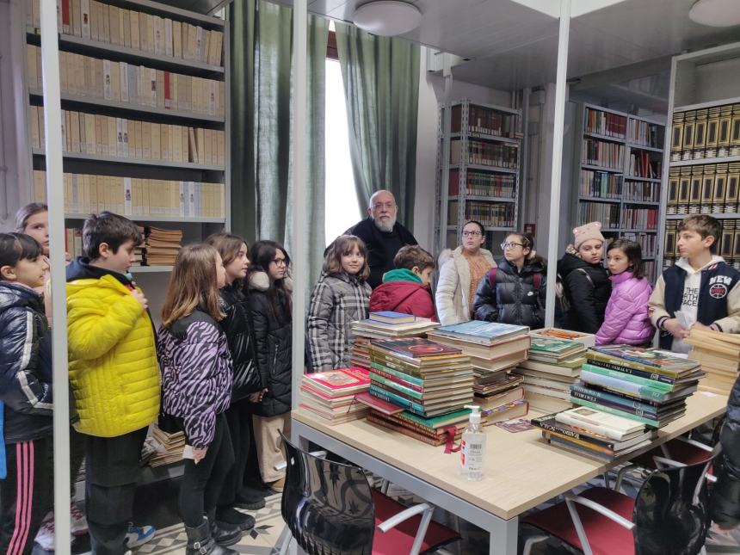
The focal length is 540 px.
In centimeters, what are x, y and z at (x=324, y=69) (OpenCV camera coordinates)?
(-35, -162, 421)

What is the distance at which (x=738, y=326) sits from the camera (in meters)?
2.69

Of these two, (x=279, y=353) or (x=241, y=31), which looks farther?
(x=241, y=31)

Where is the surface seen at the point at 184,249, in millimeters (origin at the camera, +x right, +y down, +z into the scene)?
(-756, -116, 2205)

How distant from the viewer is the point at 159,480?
2.97m

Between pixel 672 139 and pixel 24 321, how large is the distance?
420 cm

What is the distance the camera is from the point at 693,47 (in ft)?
13.4

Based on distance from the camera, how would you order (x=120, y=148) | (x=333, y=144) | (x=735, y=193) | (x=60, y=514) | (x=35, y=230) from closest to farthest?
(x=60, y=514) < (x=35, y=230) < (x=120, y=148) < (x=735, y=193) < (x=333, y=144)

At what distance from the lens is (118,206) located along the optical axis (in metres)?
3.06

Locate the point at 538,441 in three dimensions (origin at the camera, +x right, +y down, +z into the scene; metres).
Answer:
(0.52, 0.51, 1.68)

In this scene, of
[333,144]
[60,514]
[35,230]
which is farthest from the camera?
[333,144]

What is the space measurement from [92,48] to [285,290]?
5.79ft

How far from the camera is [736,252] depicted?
3.72m

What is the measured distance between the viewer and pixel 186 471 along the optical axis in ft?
7.18

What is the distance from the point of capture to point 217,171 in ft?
11.3

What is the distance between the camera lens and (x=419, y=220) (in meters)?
5.12

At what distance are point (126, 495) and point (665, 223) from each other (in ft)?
12.8

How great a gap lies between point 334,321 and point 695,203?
9.39ft

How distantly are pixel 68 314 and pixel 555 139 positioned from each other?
2595 millimetres

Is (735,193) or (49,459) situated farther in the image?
(735,193)

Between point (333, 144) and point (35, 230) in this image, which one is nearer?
point (35, 230)

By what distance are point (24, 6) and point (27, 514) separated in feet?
7.75

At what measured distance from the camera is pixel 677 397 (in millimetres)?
1684
